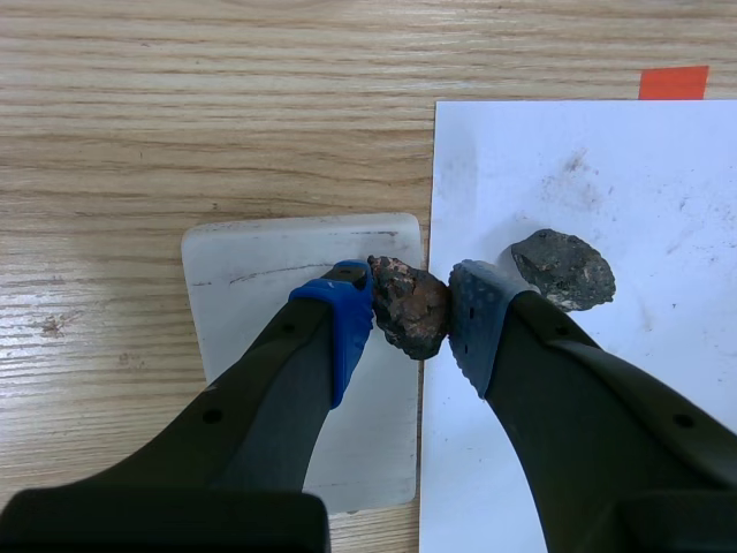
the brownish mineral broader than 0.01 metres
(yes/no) Yes
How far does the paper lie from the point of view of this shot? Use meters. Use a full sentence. From the viewpoint of this photo, the paper is 0.131 metres away.
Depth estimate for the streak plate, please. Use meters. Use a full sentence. The streak plate appears at a camera distance of 0.118 metres.
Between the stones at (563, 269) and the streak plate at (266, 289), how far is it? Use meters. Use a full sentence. The streak plate and the stones are 0.080 metres apart.
